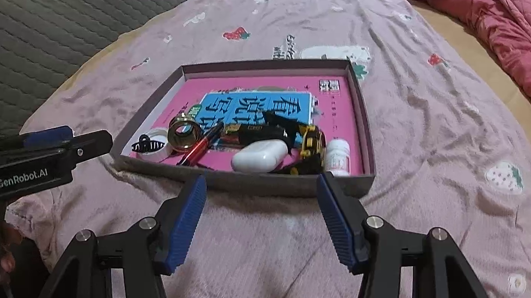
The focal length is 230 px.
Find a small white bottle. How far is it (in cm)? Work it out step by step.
Location: (337, 155)
Edges: (324, 157), (350, 157)
Apparent size = 350 - 324 = 26 px
True size ~ 2.4 cm
Distance from the camera = focal length * true size / apparent size = 230 * 2.4 / 26 = 21.2 cm
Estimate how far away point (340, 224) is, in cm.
8.0
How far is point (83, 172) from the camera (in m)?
0.259
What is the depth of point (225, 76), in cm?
40.8
